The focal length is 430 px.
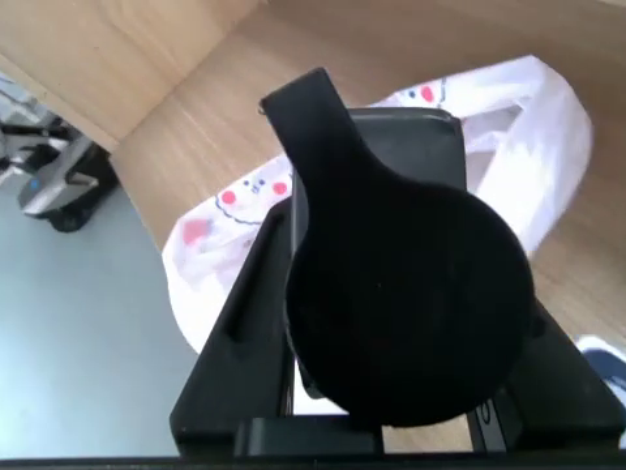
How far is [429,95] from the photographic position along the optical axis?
0.336m

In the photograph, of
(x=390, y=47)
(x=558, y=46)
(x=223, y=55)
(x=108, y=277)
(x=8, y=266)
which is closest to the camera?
(x=558, y=46)

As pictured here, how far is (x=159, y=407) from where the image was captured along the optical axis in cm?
132.4

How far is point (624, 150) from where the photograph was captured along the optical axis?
1.001 feet

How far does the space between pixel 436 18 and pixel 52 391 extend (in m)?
1.759

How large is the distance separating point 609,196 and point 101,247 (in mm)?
1882

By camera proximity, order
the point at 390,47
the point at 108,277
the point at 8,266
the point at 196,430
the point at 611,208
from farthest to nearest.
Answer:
the point at 8,266 → the point at 108,277 → the point at 390,47 → the point at 611,208 → the point at 196,430

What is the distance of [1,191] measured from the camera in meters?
2.504

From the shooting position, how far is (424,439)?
287 millimetres

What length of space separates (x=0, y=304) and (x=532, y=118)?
2.361 metres

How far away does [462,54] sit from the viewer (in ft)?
1.371

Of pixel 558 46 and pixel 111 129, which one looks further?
pixel 111 129

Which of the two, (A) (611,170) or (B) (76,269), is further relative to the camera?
(B) (76,269)

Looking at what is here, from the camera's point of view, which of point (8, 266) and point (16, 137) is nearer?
point (16, 137)

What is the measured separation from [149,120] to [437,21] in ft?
1.391

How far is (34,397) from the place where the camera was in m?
1.611

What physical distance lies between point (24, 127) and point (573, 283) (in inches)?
81.16

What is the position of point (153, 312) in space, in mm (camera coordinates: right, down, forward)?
(-561, 275, 1518)

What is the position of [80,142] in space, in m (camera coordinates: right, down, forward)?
(-0.939, -0.373, 1.741)

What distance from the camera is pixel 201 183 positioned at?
0.514 meters

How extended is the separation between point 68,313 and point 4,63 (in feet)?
4.740

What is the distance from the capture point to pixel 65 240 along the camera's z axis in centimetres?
196.4

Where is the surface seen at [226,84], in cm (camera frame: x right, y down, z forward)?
(-11.7, -20.7, 58.4)
